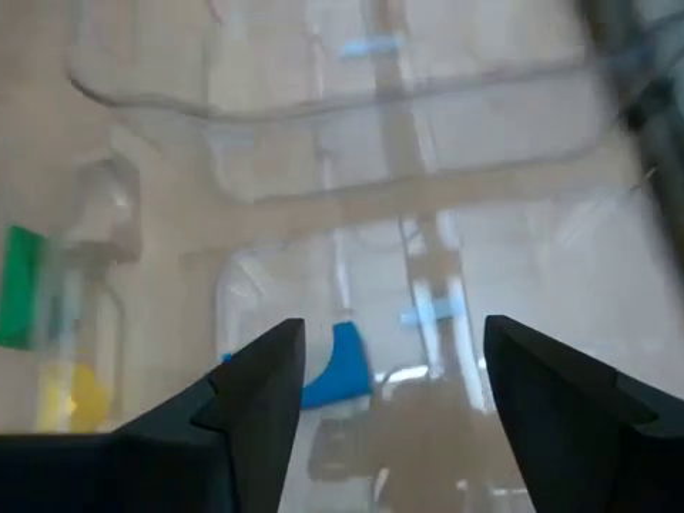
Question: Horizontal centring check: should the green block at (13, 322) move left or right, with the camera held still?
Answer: right

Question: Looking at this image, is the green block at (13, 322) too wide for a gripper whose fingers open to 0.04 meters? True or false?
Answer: False.

